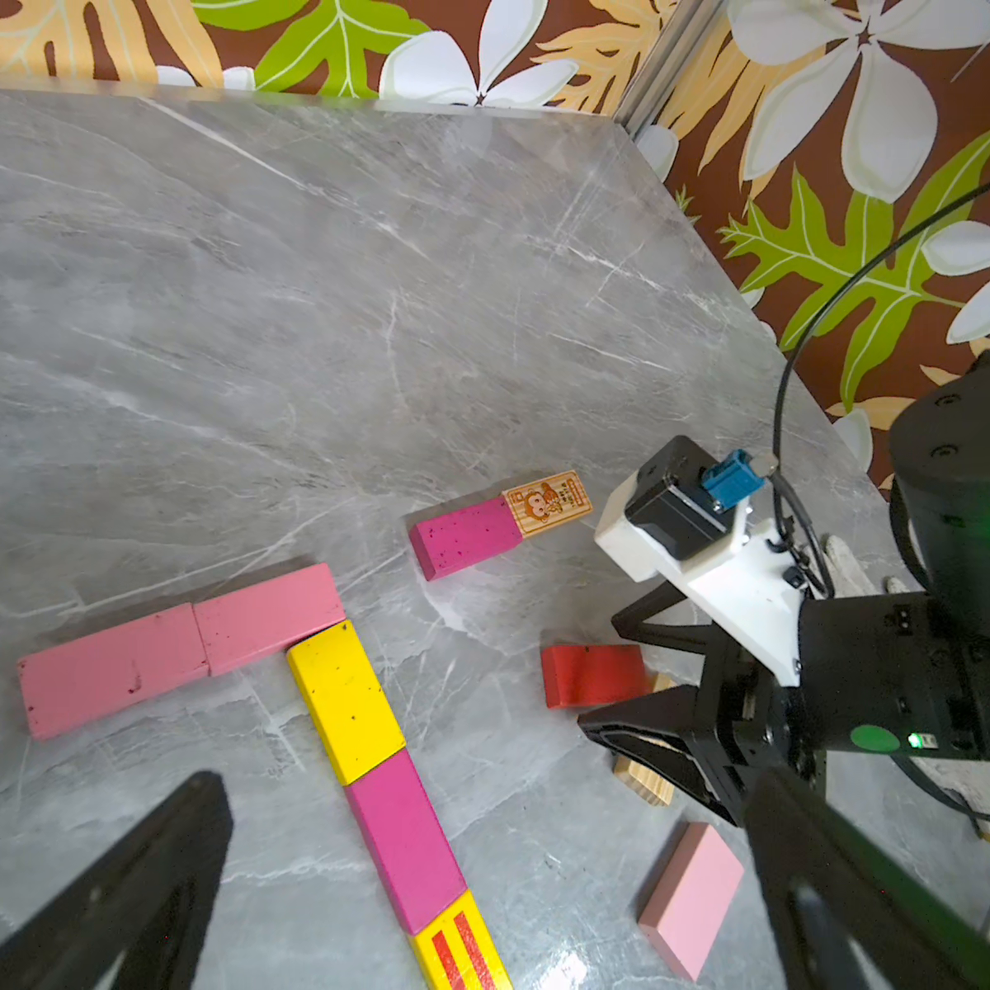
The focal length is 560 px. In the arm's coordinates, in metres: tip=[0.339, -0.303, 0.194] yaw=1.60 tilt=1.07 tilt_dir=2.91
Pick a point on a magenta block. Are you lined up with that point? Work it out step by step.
Magenta block: pixel (403, 841)
Going straight down, the gripper lands at: (309, 828)
Gap right in the image: about 0.038 m
Gap up in the image: about -0.004 m
Image right, in the arm's axes = (cos(yaw), sin(yaw)) = (cos(1.60), sin(1.60)) = (-0.029, 1.000)
Image up, in the arm's axes = (-sin(yaw), cos(yaw)) = (-1.000, -0.029)
Move = gap right * image right + gap up * image up = 0.038 * (-0.029, 1.000) + (-0.004) * (-1.000, -0.029) = (0.003, 0.038) m
New position = tip + move = (0.339, -0.303) + (0.003, 0.038) = (0.342, -0.265) m
Distance to move = sqrt(0.003^2 + 0.038^2) = 0.038 m
Lined up (within 0.02 m)? 0.038 >= 0.02, so no
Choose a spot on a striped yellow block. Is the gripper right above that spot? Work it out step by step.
Striped yellow block: pixel (462, 947)
Going straight down, the gripper lands at: (309, 828)
Gap right in the image: about 0.066 m
Gap up in the image: about -0.040 m
Image right, in the arm's axes = (cos(yaw), sin(yaw)) = (cos(1.60), sin(1.60)) = (-0.029, 1.000)
Image up, in the arm's axes = (-sin(yaw), cos(yaw)) = (-1.000, -0.029)
Move = gap right * image right + gap up * image up = 0.066 * (-0.029, 1.000) + (-0.040) * (-1.000, -0.029) = (0.038, 0.067) m
New position = tip + move = (0.339, -0.303) + (0.038, 0.067) = (0.377, -0.236) m
Distance to move = sqrt(0.038^2 + 0.067^2) = 0.077 m
Lined up (within 0.02 m)? 0.077 >= 0.02, so no
